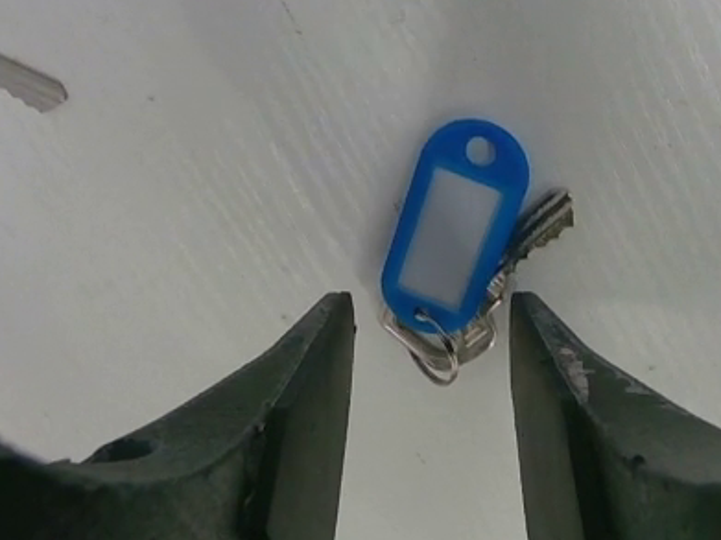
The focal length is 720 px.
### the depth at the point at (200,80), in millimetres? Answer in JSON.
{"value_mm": 149}

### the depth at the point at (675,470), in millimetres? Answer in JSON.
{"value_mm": 62}

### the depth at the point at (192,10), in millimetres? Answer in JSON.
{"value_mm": 142}

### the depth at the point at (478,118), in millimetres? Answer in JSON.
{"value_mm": 133}

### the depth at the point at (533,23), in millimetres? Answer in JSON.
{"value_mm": 121}

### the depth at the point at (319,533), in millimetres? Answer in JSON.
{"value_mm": 109}

